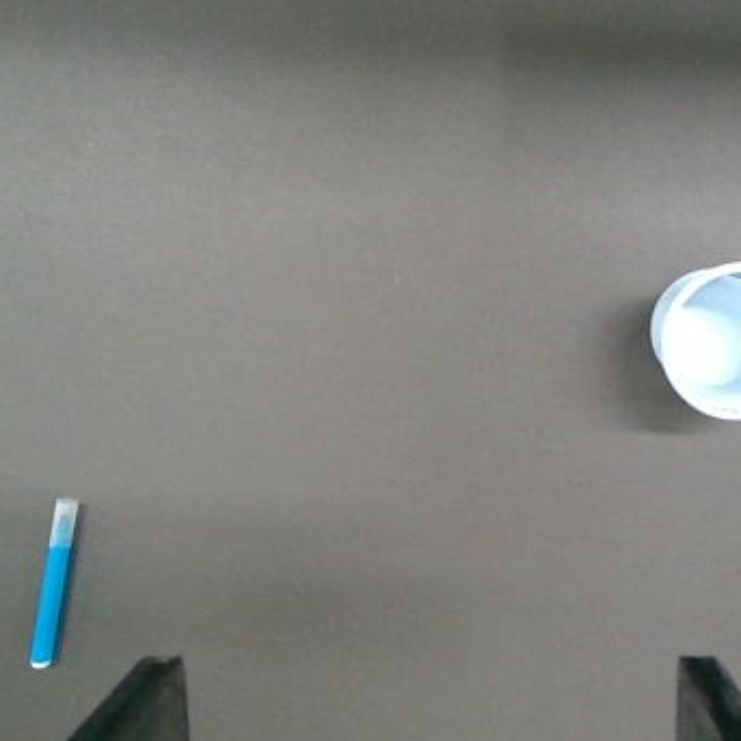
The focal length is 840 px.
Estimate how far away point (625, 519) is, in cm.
59.1
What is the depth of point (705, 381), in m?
0.568
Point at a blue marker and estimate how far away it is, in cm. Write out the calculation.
Position in the image: (63, 519)
Opposite edges: (40, 669), (68, 501)
Size in pixels = √((68 - 40)² + (669 - 501)²) = 170 px
Physical size ≈ 13.2 cm
Depth = focal length · physical size / size in pixels = 840 · 13.2 / 170 = 65.2 cm
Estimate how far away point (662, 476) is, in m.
0.586
